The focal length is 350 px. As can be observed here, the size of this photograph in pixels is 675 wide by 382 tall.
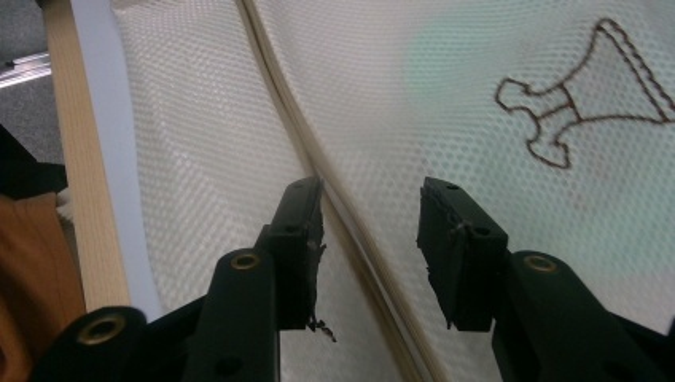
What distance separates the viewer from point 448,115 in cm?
16.1

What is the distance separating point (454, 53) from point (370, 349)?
152mm

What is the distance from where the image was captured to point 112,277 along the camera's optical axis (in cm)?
16.0

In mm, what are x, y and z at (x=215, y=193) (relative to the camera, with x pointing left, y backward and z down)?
(56, -159, 1)

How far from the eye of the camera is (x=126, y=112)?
0.18 m

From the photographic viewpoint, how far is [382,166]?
0.520ft

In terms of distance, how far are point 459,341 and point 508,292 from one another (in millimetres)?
75

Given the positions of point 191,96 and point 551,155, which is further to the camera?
point 191,96

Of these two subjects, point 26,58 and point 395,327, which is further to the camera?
point 26,58

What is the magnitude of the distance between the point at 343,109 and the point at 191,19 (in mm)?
111

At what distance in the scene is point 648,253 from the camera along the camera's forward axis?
135mm

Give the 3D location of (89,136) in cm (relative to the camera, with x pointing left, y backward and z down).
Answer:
(14.1, -19.6, -3.1)

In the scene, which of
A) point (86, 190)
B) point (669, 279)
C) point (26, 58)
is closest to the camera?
point (669, 279)

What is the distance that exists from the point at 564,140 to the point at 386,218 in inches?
3.20

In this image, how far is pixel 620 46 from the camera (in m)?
0.16

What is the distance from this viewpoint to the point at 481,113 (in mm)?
154

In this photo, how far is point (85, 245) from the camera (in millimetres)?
169
